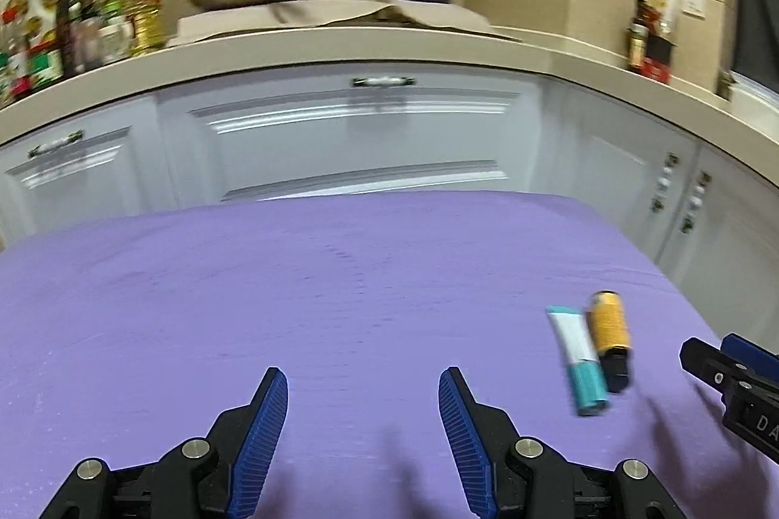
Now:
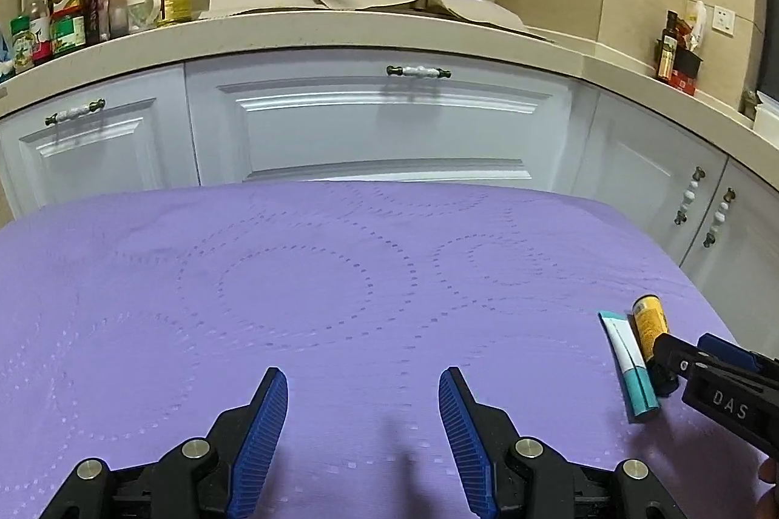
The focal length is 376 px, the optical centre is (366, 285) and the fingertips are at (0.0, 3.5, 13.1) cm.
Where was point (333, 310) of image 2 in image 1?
[303, 319]
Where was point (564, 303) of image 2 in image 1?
[518, 300]
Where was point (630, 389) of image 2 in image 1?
[577, 382]
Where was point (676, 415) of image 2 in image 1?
[633, 408]
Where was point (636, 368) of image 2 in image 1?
[586, 362]
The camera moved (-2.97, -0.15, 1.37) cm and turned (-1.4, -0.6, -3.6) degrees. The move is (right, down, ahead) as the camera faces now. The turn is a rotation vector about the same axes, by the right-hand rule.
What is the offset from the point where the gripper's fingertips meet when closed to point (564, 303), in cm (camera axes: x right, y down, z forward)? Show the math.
Match in image 1: (518, 300)
Lens distortion: too large to triangulate
Estimated depth ≈ 23.8 cm
Right of the camera ≈ 14.0 cm
Down from the camera ≈ 1.3 cm
Offset = (right, down, depth) − fingertips = (14.0, 1.3, 23.8) − (0.0, 3.5, 13.1) = (14.0, -2.2, 10.7) cm
Would the fingertips close on that exact spot? no
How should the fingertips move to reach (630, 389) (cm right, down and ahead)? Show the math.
Match in image 1: (577, 382)
Lens distortion: too large to triangulate
Estimated depth ≈ 17.2 cm
Right of the camera ≈ 15.3 cm
Down from the camera ≈ 6.0 cm
Offset = (right, down, depth) − fingertips = (15.3, 6.0, 17.2) − (0.0, 3.5, 13.1) = (15.3, 2.5, 4.1) cm
Would the fingertips close on that exact spot? no
